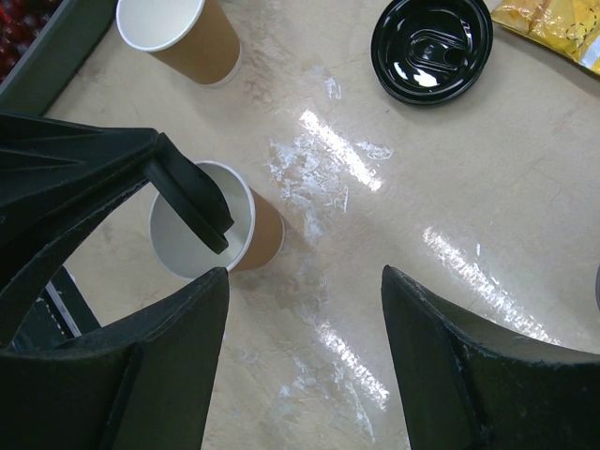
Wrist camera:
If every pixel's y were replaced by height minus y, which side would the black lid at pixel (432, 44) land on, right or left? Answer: Right
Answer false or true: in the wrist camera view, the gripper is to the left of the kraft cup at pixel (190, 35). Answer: False
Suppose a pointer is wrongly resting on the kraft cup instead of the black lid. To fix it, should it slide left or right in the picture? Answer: Right
